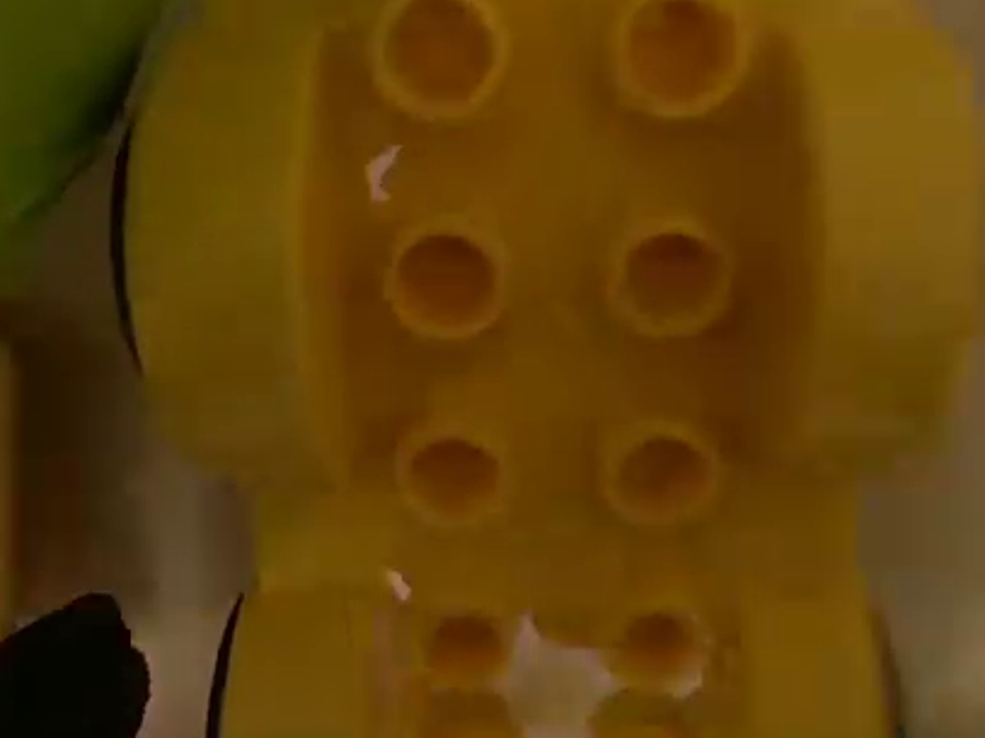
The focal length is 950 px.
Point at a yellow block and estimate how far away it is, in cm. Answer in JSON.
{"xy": [560, 250], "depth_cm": 7.3}
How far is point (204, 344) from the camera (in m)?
0.067
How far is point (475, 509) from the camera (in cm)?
7.7
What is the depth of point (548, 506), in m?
0.080
